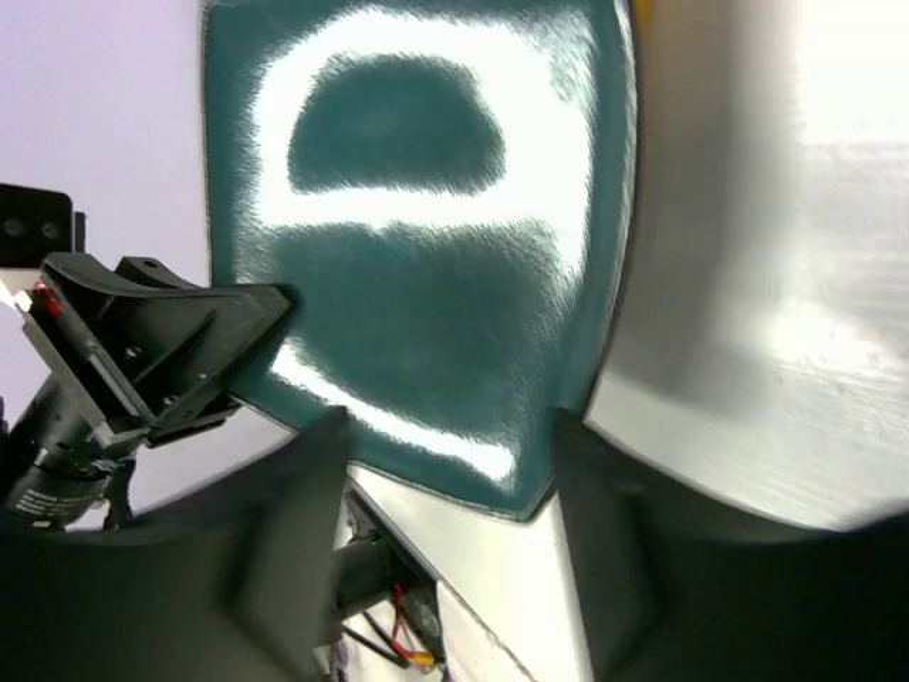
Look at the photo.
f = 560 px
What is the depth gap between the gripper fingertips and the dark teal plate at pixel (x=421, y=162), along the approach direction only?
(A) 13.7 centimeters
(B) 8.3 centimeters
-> (B)
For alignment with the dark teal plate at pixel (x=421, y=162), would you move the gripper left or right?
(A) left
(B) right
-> (A)
